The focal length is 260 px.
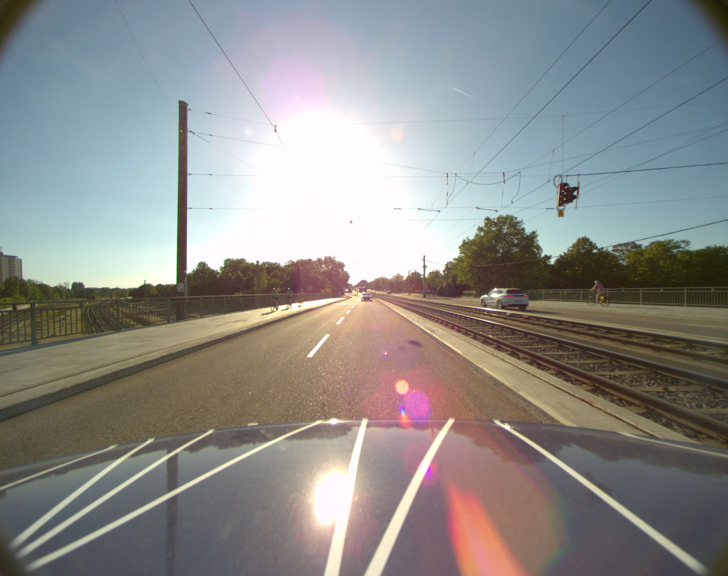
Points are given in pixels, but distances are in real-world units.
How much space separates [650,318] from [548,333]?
39.6ft

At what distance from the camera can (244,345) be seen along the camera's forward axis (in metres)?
8.26

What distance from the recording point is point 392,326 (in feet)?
36.8

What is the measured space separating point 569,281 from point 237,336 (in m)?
58.7

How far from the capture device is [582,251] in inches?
1874

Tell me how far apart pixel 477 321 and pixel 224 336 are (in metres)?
10.7

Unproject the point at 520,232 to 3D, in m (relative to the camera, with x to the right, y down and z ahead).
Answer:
(24.85, -9.30, 41.03)

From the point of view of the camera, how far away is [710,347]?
6265 millimetres

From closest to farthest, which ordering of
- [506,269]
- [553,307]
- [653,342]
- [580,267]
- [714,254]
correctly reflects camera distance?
[653,342] → [553,307] → [506,269] → [580,267] → [714,254]

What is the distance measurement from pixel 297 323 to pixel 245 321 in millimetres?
2716

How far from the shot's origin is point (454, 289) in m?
67.2

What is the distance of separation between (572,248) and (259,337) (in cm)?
6272

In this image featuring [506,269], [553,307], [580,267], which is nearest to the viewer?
[553,307]

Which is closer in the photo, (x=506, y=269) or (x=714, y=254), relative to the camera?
(x=506, y=269)

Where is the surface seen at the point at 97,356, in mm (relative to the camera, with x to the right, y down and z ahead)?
(-6666, 1623, 6363)

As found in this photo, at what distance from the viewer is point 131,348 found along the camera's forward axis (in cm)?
721

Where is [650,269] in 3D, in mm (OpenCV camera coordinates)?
(45634, -3444, 40876)

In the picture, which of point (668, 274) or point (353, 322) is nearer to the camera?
point (353, 322)

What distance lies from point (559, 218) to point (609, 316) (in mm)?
7418

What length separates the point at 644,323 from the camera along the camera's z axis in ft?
39.5

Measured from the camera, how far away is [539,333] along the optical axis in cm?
803

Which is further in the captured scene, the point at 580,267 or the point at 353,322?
the point at 580,267

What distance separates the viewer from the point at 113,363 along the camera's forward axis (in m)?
5.74
